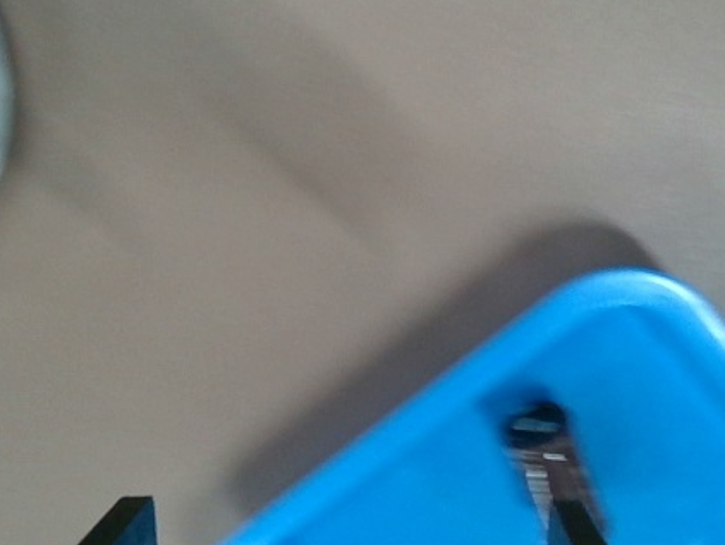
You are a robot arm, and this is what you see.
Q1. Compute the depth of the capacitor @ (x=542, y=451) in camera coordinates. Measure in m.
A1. Approximately 0.26 meters.

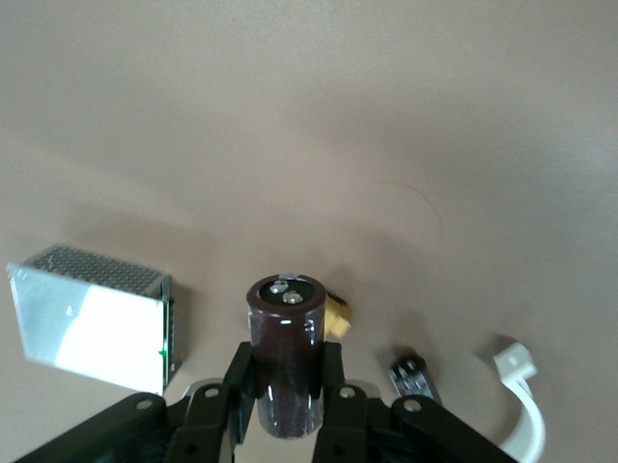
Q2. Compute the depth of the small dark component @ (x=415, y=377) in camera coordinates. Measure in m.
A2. Approximately 0.29 meters.

